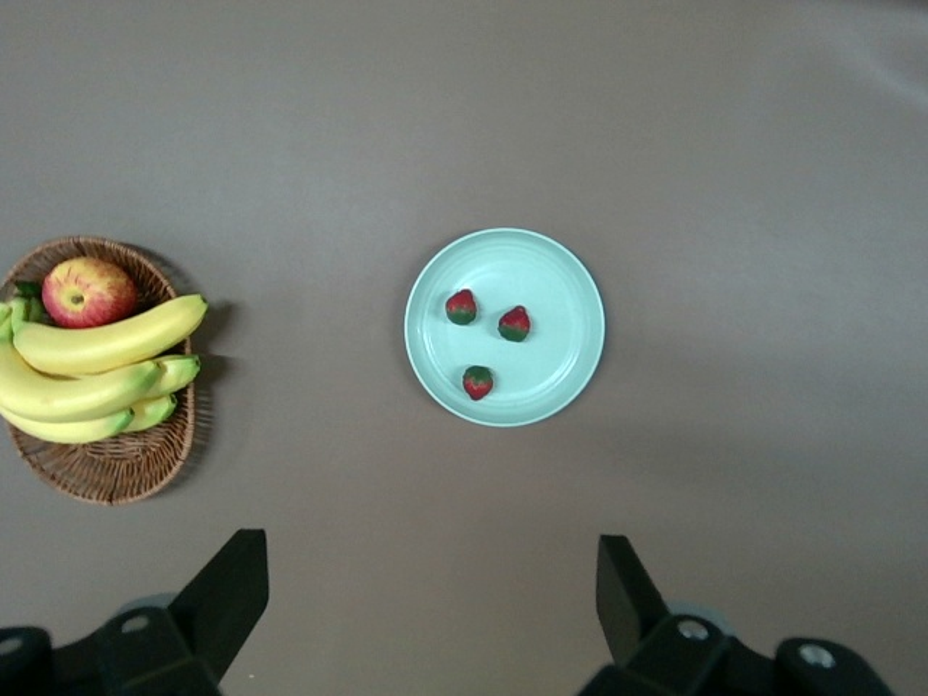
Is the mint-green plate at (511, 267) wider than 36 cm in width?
No.
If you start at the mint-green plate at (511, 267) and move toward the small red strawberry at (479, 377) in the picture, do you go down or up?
down
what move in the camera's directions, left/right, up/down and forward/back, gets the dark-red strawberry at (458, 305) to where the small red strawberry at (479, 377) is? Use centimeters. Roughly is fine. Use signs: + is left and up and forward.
-2, -7, 2
